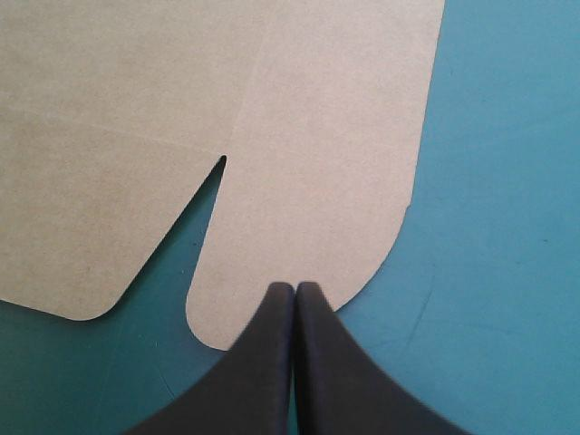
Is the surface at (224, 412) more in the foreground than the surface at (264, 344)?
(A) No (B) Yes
(B) Yes
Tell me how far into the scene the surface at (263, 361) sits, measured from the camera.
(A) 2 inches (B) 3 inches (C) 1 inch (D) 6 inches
(B) 3 inches
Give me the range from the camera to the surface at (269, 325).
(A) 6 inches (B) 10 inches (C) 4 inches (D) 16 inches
(C) 4 inches
